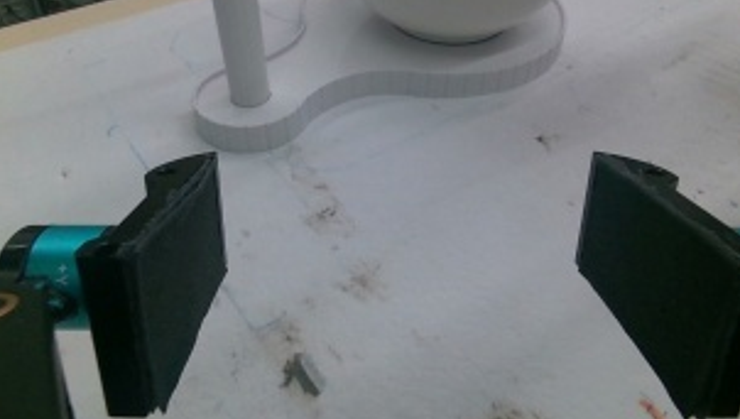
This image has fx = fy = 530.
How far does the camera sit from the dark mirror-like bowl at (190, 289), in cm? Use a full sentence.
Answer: I don't see a dark mirror-like bowl.
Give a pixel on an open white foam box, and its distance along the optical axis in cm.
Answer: I can't spot any open white foam box.
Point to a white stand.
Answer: (376, 91)
